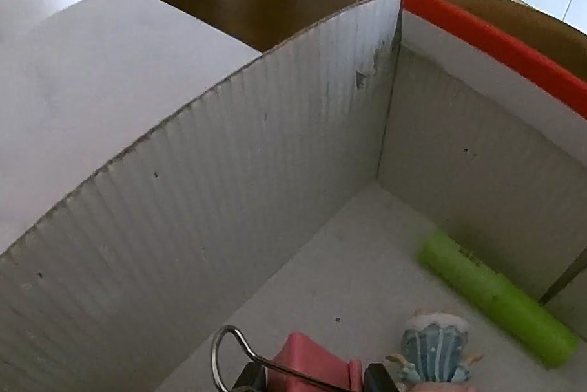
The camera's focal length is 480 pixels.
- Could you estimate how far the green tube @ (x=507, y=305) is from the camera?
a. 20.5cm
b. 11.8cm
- a
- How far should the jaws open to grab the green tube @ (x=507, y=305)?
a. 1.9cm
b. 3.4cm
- a
